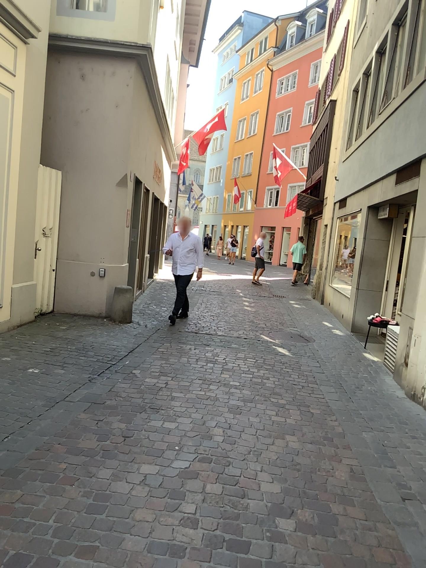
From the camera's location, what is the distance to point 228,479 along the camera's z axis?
2.77m

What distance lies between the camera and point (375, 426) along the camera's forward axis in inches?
156

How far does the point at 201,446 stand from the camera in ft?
10.4

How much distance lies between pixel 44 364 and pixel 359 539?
337 cm

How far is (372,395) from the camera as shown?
4816 mm

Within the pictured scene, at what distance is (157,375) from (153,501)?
7.40 feet

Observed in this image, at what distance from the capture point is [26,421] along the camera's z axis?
336 centimetres

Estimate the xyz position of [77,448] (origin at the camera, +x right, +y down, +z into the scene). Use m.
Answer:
(-0.86, 1.05, 3.00)

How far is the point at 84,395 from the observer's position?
156 inches

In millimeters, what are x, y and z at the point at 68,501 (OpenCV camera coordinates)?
(-737, 1113, 2402)

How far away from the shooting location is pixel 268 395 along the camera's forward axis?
175 inches

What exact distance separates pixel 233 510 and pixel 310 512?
43 centimetres

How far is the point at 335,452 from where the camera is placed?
11.0 ft

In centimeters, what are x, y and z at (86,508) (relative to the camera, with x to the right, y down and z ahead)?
(-63, 113, 236)

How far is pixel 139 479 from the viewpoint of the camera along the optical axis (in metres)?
2.67
